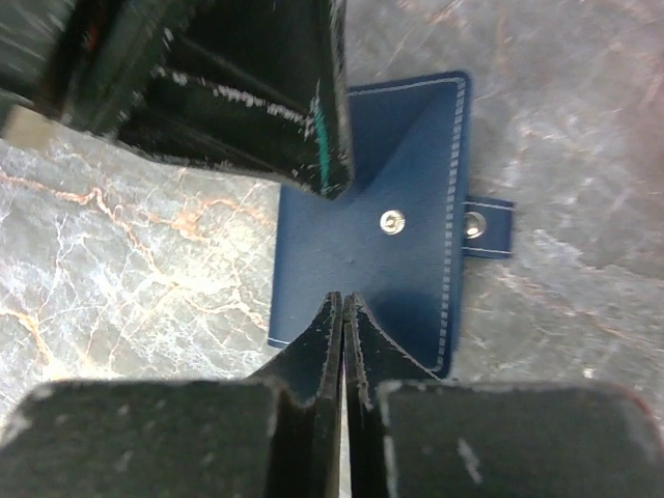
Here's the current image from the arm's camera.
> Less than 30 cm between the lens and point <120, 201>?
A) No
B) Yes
B) Yes
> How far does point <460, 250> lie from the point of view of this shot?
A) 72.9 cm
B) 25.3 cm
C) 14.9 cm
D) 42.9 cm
C) 14.9 cm
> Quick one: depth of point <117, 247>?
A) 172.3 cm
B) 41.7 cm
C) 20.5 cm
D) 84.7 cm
C) 20.5 cm
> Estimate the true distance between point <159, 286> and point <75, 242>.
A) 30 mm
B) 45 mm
B) 45 mm
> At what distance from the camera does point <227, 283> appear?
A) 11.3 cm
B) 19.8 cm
B) 19.8 cm
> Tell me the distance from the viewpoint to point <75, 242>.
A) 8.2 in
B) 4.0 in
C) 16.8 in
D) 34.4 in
A) 8.2 in
